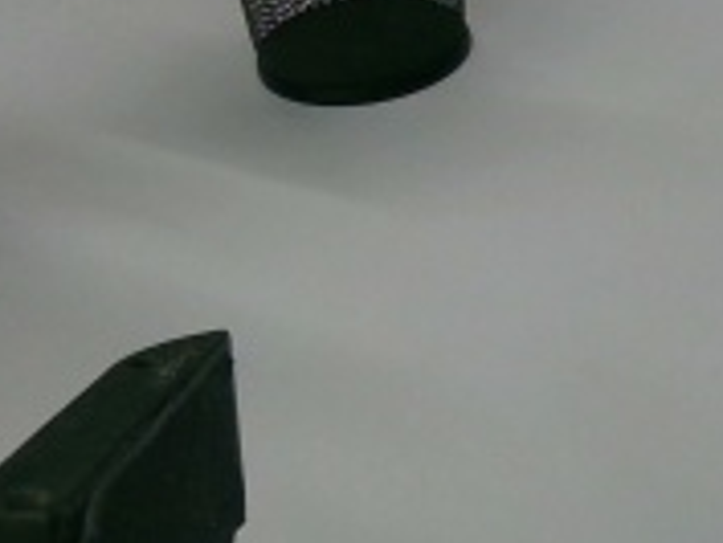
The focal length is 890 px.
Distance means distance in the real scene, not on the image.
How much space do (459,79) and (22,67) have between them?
7.35 inches

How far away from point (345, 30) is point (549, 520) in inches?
7.60

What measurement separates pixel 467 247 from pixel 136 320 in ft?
0.303

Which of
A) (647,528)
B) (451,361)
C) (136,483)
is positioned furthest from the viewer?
(451,361)

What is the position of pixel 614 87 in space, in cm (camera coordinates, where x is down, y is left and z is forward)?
(-6.5, -8.9, 30.6)

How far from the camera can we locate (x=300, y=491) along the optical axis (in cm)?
19.6

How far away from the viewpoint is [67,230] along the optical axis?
0.961 feet

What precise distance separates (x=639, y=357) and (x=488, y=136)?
11.2 cm

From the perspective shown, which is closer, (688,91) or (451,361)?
(451,361)

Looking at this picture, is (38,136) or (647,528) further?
(38,136)

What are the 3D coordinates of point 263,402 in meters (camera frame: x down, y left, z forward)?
(0.032, 0.023, 0.220)

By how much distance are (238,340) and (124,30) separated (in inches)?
8.76

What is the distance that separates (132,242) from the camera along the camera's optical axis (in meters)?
0.281

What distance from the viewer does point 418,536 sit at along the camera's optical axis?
18.0cm

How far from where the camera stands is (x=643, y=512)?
173 millimetres

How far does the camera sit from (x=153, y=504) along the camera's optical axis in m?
0.073

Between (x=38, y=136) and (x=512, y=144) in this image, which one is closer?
(x=512, y=144)

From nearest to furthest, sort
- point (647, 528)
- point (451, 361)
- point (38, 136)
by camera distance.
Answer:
point (647, 528)
point (451, 361)
point (38, 136)

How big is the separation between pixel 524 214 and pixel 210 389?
0.186 m

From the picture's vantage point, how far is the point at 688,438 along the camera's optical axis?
0.607ft

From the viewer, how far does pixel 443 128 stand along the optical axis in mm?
304

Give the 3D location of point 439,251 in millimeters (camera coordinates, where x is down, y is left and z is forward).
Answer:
(-6, -23, 252)

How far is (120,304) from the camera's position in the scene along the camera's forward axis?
25.9cm
